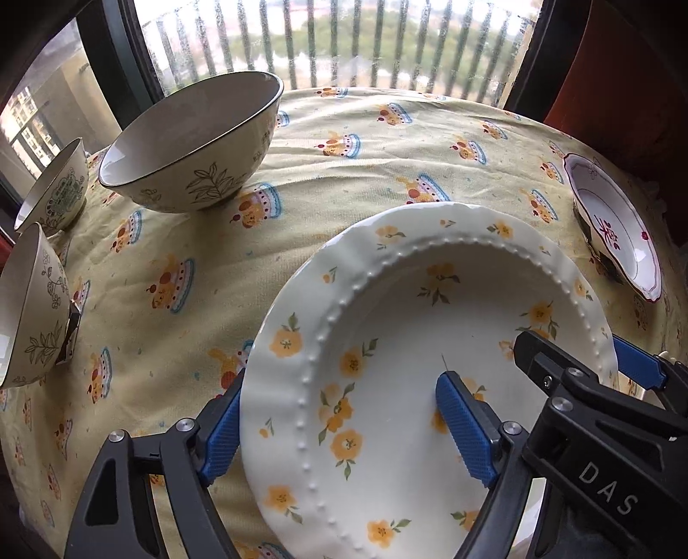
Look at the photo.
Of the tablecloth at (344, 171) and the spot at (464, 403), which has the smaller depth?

the spot at (464, 403)

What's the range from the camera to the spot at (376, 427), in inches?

4.3 in

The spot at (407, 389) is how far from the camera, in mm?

116 mm

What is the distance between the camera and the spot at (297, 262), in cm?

14.7 cm

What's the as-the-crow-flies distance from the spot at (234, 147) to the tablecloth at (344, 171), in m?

0.091 m

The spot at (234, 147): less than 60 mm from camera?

no

